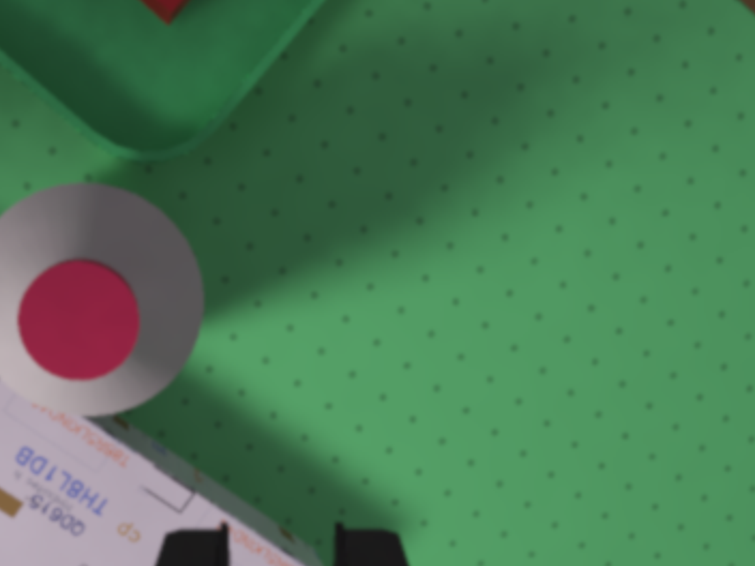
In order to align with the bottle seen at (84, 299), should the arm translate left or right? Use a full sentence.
In this image, the bottle seen at (84, 299) sits on the gripper's left.
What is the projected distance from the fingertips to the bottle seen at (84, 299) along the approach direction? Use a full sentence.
Measured along the approach axis, the fingertips are short of the bottle seen at (84, 299) by 0.145 metres.
